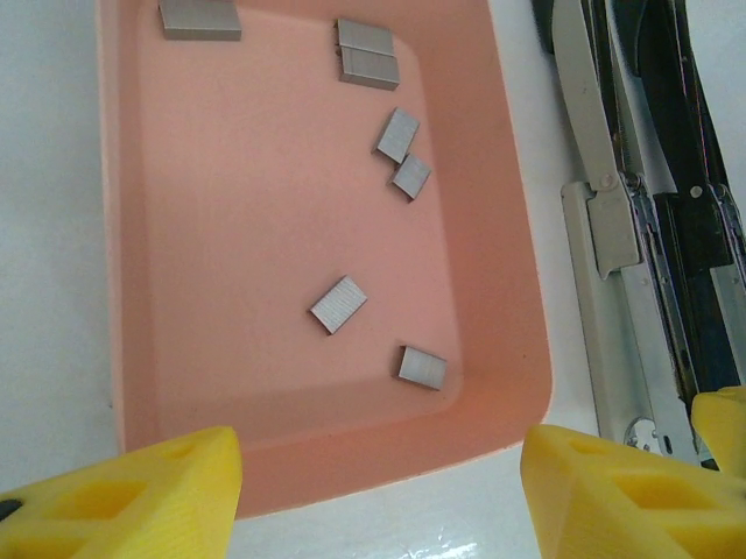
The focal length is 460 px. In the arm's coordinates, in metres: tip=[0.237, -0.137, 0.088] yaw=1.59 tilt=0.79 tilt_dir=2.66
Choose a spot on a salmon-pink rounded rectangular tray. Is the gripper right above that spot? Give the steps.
Salmon-pink rounded rectangular tray: pixel (250, 192)
Spot straight below the gripper: (290, 423)
Offset right in the image ~ -0.017 m
Offset up in the image ~ 0.081 m
Image right, in the arm's axes = (cos(yaw), sin(yaw)) = (cos(1.59), sin(1.59)) = (-0.019, 1.000)
Image up, in the arm's axes = (-sin(yaw), cos(yaw)) = (-1.000, -0.019)
Move = offset right * image right + offset up * image up = -0.017 * (-0.019, 1.000) + 0.081 * (-1.000, -0.019) = (-0.081, -0.019) m
New position = tip + move = (0.237, -0.137) + (-0.081, -0.019) = (0.156, -0.156) m
Distance to move = sqrt((-0.081)**2 + (-0.019)**2) = 0.083 m
Lined up (within 0.02 m)? 0.083 >= 0.02, so no
